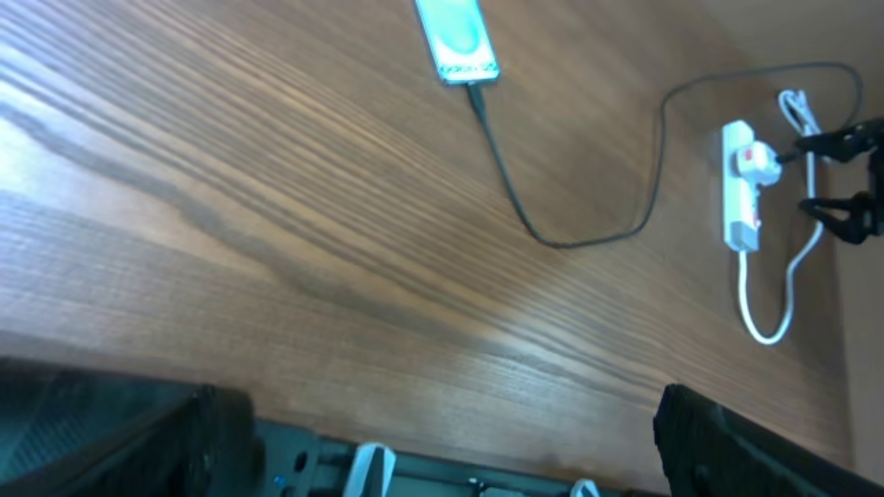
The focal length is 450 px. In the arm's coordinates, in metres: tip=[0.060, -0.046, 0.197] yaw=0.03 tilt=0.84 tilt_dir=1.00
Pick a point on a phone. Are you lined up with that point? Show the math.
Phone: at (456, 32)
Where the gripper would land, going straight down: (253, 364)
Error right in the image ≈ 0.146 m
Error up in the image ≈ 0.292 m
Image right, in the arm's axes = (cos(yaw), sin(yaw)) = (cos(0.03), sin(0.03)) = (1.000, 0.030)
Image up, in the arm's axes = (-sin(yaw), cos(yaw)) = (-0.030, 1.000)
Move = error right · image right + error up · image up = 0.146 · (1.000, 0.030) + 0.292 · (-0.030, 1.000) = (0.137, 0.296) m
New position = tip + move = (0.060, -0.046) + (0.137, 0.296) = (0.197, 0.250) m
Length of the move = √(0.137² + 0.296²) = 0.326 m
Lined up (within 0.02 m)? 0.326 ≥ 0.02, so no
